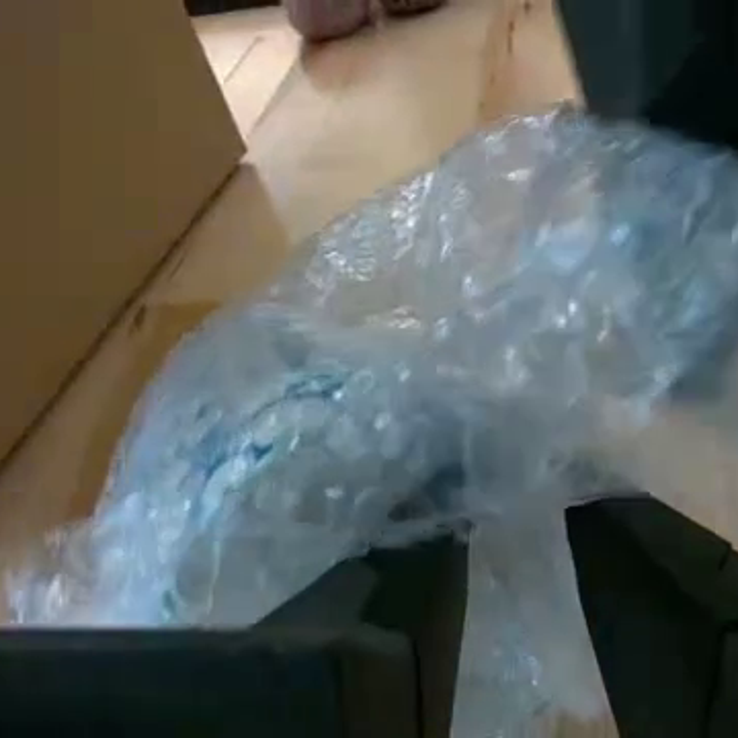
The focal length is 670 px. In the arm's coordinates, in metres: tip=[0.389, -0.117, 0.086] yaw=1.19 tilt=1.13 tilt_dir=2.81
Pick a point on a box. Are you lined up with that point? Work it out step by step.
Box: pixel (23, 146)
Where the gripper would land, going straight down: (534, 679)
Offset right in the image ≈ -0.161 m
Offset up in the image ≈ 0.151 m
Image right, in the arm's axes = (cos(yaw), sin(yaw)) = (cos(1.19), sin(1.19)) = (0.372, 0.928)
Image up, in the arm's axes = (-sin(yaw), cos(yaw)) = (-0.928, 0.372)
Move = offset right · image right + offset up · image up = -0.161 · (0.372, 0.928) + 0.151 · (-0.928, 0.372) = (-0.200, -0.093) m
Goal = tip + move = (0.389, -0.117) + (-0.200, -0.093) = (0.189, -0.210) m
Distance to move = √((-0.200)² + (-0.093)²) = 0.221 m
Lined up (within 0.02 m)? 0.221 ≥ 0.02, so no
